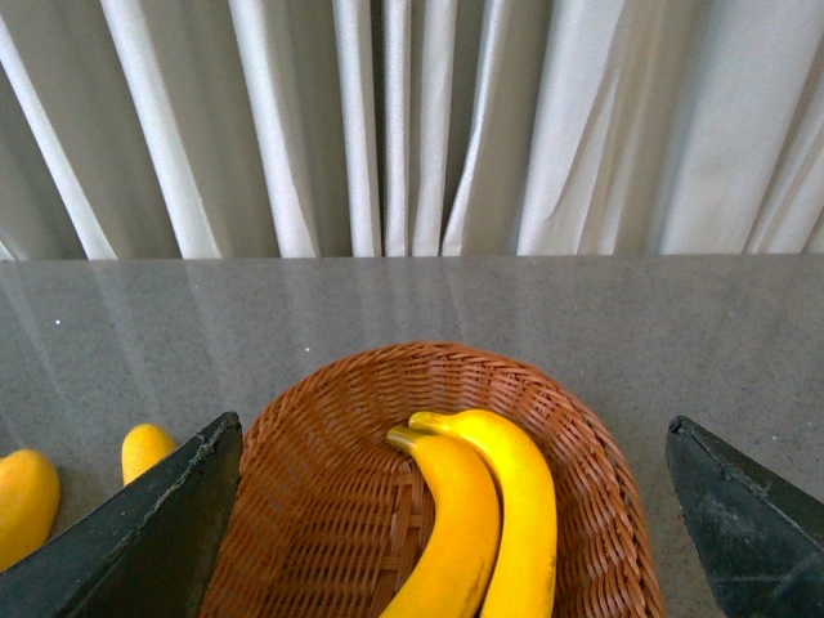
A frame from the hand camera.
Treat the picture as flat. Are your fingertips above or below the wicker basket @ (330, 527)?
above
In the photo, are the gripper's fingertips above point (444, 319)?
no
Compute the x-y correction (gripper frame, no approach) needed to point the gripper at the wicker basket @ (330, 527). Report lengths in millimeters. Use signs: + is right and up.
[-61, -214]
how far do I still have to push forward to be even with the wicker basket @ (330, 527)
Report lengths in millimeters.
140
